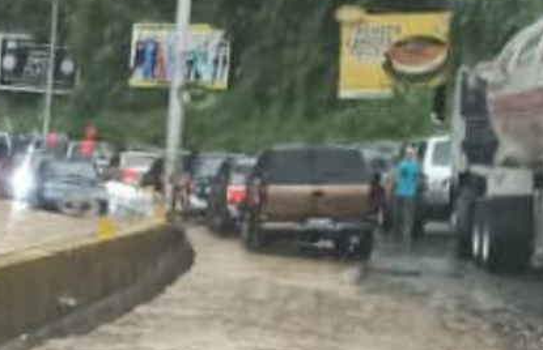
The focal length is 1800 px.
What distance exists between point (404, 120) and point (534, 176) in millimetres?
34188

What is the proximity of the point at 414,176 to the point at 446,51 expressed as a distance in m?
19.9

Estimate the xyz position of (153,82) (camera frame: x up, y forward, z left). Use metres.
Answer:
(3.43, 66.97, 4.38)

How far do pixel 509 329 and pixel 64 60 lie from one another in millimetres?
60023

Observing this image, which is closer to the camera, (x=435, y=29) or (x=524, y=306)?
(x=524, y=306)

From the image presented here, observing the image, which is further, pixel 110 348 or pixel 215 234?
pixel 215 234

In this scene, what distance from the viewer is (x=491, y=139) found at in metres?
26.0

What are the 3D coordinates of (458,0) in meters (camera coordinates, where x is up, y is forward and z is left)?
(4.63, 47.96, -4.95)

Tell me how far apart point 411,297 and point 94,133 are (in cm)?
4705

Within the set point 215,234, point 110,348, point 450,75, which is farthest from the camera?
point 450,75

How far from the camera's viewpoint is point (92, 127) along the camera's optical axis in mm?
70935

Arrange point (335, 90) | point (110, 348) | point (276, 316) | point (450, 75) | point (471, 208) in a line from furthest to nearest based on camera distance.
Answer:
1. point (335, 90)
2. point (450, 75)
3. point (471, 208)
4. point (276, 316)
5. point (110, 348)

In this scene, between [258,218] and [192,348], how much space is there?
13876 mm

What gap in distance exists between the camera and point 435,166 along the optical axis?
35.2 m

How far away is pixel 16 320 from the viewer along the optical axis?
12.6 metres

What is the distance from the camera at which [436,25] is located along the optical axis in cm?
5435

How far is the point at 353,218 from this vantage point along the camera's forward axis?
2743 cm

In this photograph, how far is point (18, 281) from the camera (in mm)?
12802

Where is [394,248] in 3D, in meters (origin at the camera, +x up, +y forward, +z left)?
(-1.29, 31.63, -2.15)

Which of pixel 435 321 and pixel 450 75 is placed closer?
pixel 435 321

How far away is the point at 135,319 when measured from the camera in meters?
16.5

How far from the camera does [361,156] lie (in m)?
29.4

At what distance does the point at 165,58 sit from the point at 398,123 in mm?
9746
